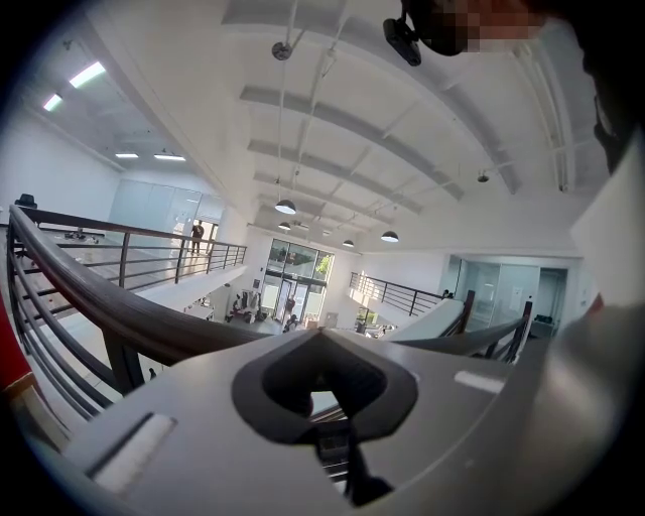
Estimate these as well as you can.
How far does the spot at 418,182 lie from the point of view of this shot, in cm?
Somewhere near 320.6 cm.
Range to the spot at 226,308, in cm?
It's about 619.3 cm away.
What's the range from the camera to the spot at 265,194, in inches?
Depth: 221.4 in.
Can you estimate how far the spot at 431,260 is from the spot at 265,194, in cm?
I get 633.3 cm.
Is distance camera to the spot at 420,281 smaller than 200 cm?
Nope
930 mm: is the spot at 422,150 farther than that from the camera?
Yep
